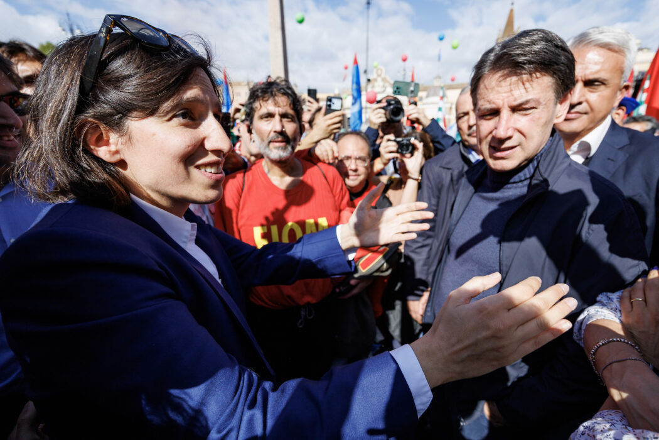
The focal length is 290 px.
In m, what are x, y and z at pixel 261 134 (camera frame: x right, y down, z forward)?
(-0.66, -0.83, 2.84)

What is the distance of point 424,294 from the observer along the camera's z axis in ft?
8.14

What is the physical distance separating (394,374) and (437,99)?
3373cm

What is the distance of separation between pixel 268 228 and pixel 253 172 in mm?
567

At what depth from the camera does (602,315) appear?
4.30 feet

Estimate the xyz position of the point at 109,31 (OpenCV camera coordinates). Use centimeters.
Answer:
(-76, -65, 101)

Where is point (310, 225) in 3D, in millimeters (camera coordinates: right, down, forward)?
(-168, 52, 2547)

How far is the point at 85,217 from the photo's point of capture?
858 mm

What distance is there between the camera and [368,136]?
406 centimetres

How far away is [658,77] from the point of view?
362cm

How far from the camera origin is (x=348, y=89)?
3575 centimetres

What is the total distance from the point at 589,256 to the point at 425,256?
115 cm

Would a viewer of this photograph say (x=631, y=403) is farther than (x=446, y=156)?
No

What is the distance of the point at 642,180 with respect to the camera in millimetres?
2035

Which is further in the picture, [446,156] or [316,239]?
[446,156]

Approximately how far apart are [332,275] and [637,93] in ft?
35.8

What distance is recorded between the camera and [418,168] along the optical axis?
2.87 m

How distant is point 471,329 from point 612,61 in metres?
2.61

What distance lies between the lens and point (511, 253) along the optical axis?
5.35ft

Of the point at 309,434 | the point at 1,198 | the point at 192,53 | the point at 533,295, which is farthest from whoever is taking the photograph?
the point at 1,198

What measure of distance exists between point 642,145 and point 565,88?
109 centimetres

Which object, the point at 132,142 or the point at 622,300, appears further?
the point at 622,300

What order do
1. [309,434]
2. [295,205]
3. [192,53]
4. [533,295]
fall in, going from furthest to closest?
1. [295,205]
2. [192,53]
3. [533,295]
4. [309,434]
